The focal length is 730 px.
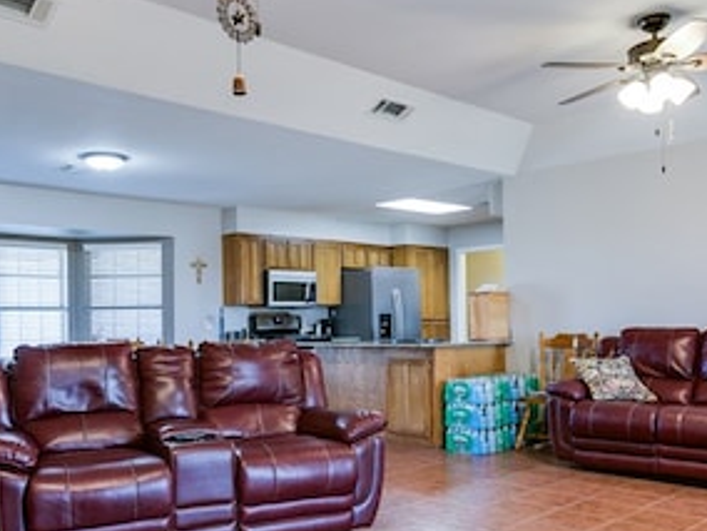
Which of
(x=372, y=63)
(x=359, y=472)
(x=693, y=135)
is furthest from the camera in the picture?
(x=693, y=135)

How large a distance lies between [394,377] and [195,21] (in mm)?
3524

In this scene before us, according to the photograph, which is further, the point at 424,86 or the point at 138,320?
the point at 138,320

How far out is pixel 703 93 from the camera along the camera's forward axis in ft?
17.7

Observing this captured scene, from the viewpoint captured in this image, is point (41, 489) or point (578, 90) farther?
point (578, 90)

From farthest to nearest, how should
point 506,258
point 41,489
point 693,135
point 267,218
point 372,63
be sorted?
point 267,218, point 506,258, point 693,135, point 372,63, point 41,489

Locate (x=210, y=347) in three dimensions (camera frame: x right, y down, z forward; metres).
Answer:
(-0.80, 0.46, 4.01)

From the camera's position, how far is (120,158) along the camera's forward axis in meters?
5.54

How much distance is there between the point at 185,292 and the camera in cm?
774

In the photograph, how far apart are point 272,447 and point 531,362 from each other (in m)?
3.74

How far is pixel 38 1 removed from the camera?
345cm

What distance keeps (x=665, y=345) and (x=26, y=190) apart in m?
5.61

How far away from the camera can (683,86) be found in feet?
13.8

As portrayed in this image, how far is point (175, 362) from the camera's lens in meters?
3.86

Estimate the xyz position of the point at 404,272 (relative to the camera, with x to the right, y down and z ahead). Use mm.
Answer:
(464, 82, 6945)

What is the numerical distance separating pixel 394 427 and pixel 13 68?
4.22 metres

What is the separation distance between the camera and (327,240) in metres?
8.87

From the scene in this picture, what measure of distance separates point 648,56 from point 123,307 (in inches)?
227

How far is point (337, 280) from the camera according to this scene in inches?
355

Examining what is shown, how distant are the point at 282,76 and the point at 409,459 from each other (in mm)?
2908

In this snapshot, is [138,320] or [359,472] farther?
[138,320]

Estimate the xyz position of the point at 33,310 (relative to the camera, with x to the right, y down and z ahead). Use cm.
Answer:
(-340, 48, 756)

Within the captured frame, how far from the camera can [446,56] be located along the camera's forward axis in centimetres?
468
